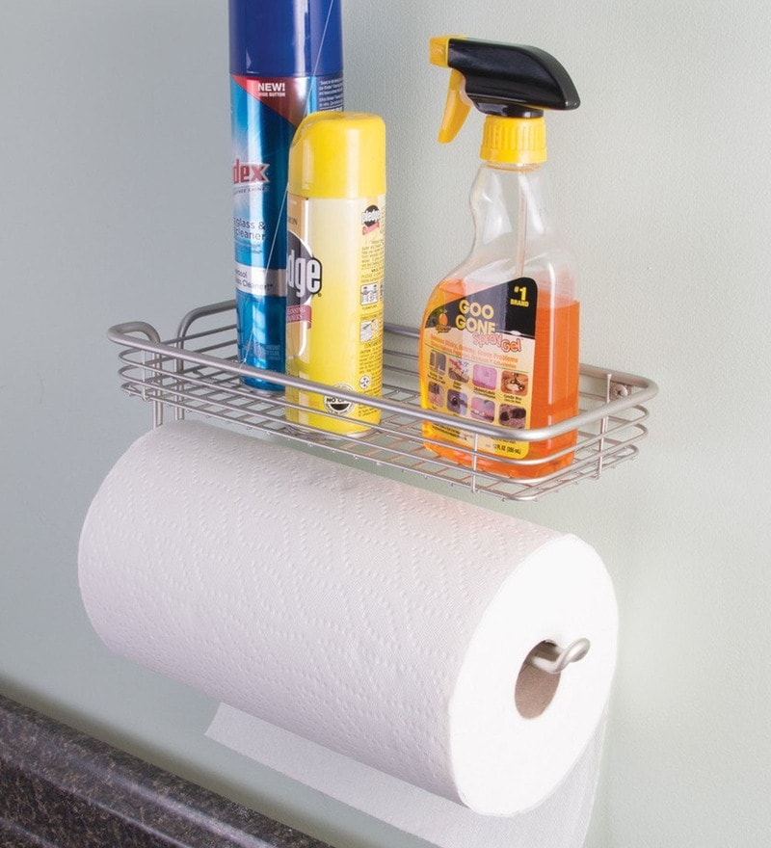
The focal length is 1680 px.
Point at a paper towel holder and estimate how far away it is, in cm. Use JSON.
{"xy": [400, 424], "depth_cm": 97.2}
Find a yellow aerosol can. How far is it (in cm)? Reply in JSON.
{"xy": [335, 268], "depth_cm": 90.8}
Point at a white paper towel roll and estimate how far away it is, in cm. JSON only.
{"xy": [349, 611], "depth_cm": 86.6}
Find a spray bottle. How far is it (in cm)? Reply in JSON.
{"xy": [504, 272], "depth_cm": 87.5}
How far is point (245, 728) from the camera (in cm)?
112.5
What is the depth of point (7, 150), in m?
1.249
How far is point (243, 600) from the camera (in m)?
0.906
